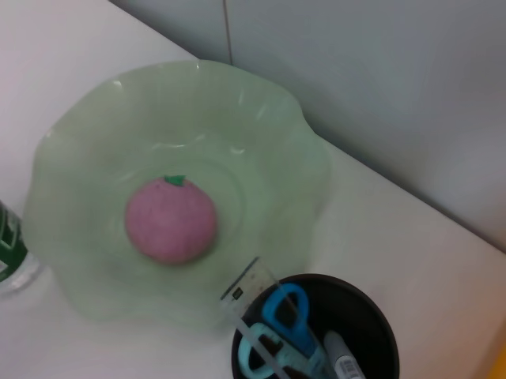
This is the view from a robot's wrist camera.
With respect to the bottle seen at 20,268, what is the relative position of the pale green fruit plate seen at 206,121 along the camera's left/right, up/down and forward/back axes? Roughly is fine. 126 mm right, 114 mm up, 65 mm forward
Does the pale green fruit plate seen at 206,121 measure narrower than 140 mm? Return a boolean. False
